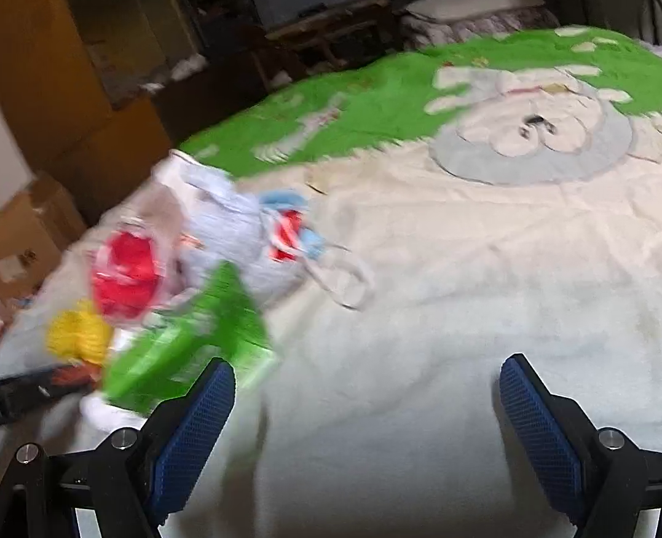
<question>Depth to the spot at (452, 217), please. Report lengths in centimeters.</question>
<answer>20.9 cm</answer>
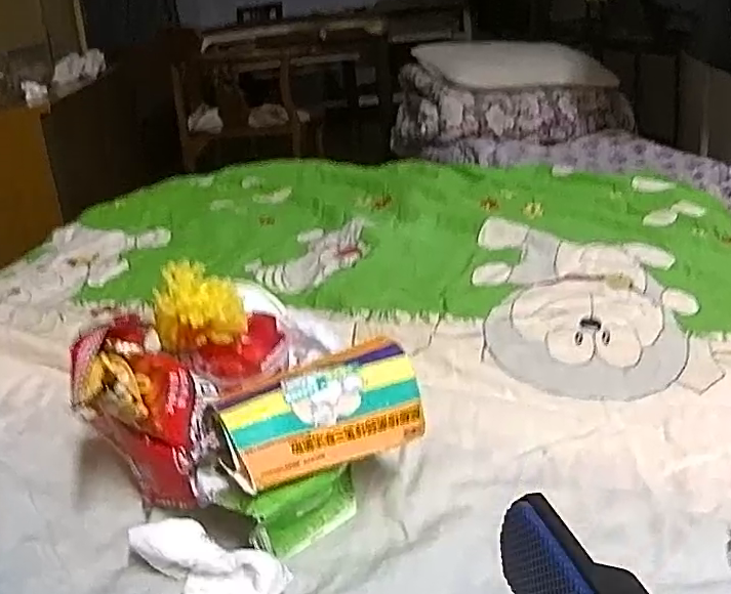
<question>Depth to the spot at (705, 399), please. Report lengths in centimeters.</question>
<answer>39.8 cm</answer>
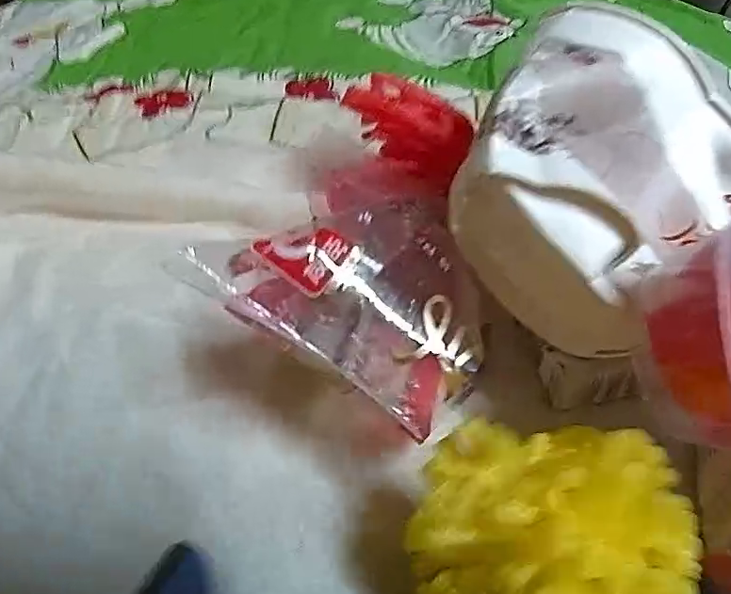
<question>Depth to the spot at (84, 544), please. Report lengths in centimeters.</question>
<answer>11.0 cm</answer>
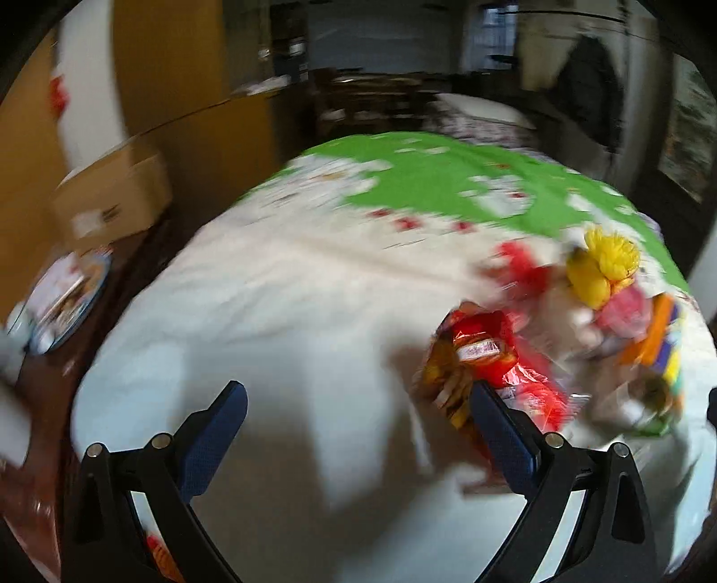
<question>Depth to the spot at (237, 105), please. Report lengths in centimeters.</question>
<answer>60.5 cm</answer>
